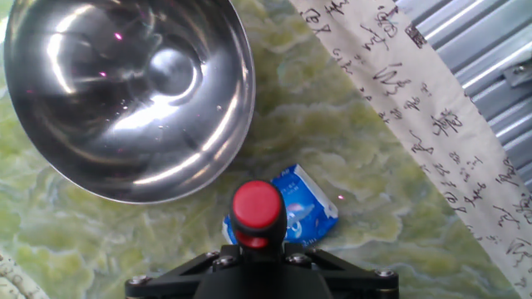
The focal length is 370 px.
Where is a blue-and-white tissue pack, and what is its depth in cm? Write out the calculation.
Location: (311, 210)
Opposite edges: (273, 179), (322, 237)
Size in the image = √((322 − 273)² + (237 − 179)²) = 76 px
True size ≈ 10.6 cm
Depth = focal length × true size / size in the image = 370 × 10.6 / 76 = 51.6 cm
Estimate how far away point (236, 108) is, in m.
0.424
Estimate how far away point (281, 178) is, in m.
0.512
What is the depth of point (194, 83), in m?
0.512
